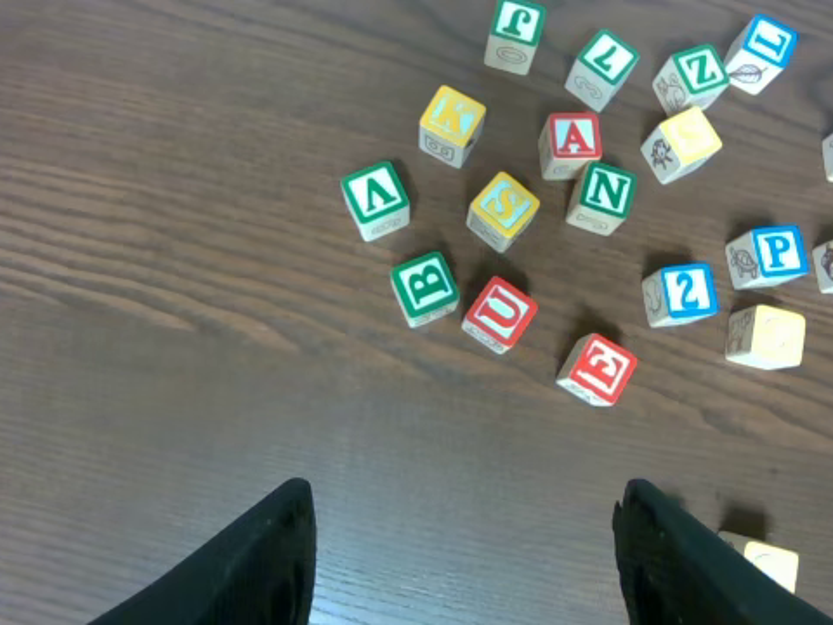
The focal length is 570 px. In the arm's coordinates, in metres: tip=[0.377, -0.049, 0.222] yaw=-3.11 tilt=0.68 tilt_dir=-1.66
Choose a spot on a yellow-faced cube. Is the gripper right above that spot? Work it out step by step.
Yellow-faced cube: at (766, 328)
Going straight down, the gripper lands at: (415, 461)
Gap right in the picture ≈ 0.193 m
Gap up in the picture ≈ 0.075 m
Picture right, in the arm's axes = (cos(yaw), sin(yaw)) = (cos(-3.11), sin(-3.11)) = (-1.000, -0.032)
Picture up, in the arm's axes = (-sin(yaw), cos(yaw)) = (0.032, -1.000)
Move = gap right × picture right + gap up × picture up = 0.193 × (-1.000, -0.032) + 0.075 × (0.032, -1.000) = (-0.191, -0.081) m
Goal = tip + move = (0.377, -0.049) + (-0.191, -0.081) = (0.186, -0.130) m
Length of the move = √((-0.191)² + (-0.081)²) = 0.207 m
Lined up (within 0.02 m)? 0.207 ≥ 0.02, so no
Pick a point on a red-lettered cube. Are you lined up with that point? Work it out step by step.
Red-lettered cube: at (570, 144)
Going straight down, the gripper lands at: (415, 461)
Gap right in the picture ≈ 0.083 m
Gap up in the picture ≈ 0.180 m
Picture right, in the arm's axes = (cos(yaw), sin(yaw)) = (cos(-3.11), sin(-3.11)) = (-1.000, -0.032)
Picture up, in the arm's axes = (-sin(yaw), cos(yaw)) = (0.032, -1.000)
Move = gap right × picture right + gap up × picture up = 0.083 × (-1.000, -0.032) + 0.180 × (0.032, -1.000) = (-0.077, -0.183) m
Goal = tip + move = (0.377, -0.049) + (-0.077, -0.183) = (0.300, -0.232) m
Length of the move = √((-0.077)² + (-0.183)²) = 0.199 m
Lined up (within 0.02 m)? 0.199 ≥ 0.02, so no
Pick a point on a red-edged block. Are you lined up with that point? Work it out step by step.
Red-edged block: at (504, 309)
Going straight down, the gripper lands at: (415, 461)
Gap right in the picture ≈ 0.044 m
Gap up in the picture ≈ 0.082 m
Picture right, in the arm's axes = (cos(yaw), sin(yaw)) = (cos(-3.11), sin(-3.11)) = (-1.000, -0.032)
Picture up, in the arm's axes = (-sin(yaw), cos(yaw)) = (0.032, -1.000)
Move = gap right × picture right + gap up × picture up = 0.044 × (-1.000, -0.032) + 0.082 × (0.032, -1.000) = (-0.041, -0.083) m
Goal = tip + move = (0.377, -0.049) + (-0.041, -0.083) = (0.336, -0.132) m
Length of the move = √((-0.041)² + (-0.083)²) = 0.093 m
Lined up (within 0.02 m)? 0.093 ≥ 0.02, so no
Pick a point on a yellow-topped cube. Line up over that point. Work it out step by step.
Yellow-topped cube: at (450, 127)
Going straight down, the gripper lands at: (415, 461)
Gap right in the picture ≈ 0.013 m
Gap up in the picture ≈ 0.188 m
Picture right, in the arm's axes = (cos(yaw), sin(yaw)) = (cos(-3.11), sin(-3.11)) = (-1.000, -0.032)
Picture up, in the arm's axes = (-sin(yaw), cos(yaw)) = (0.032, -1.000)
Move = gap right × picture right + gap up × picture up = 0.013 × (-1.000, -0.032) + 0.188 × (0.032, -1.000) = (-0.007, -0.188) m
Goal = tip + move = (0.377, -0.049) + (-0.007, -0.188) = (0.370, -0.237) m
Length of the move = √((-0.007)² + (-0.188)²) = 0.188 m
Lined up before moving (within 0.02 m)? 0.188 ≥ 0.02, so no
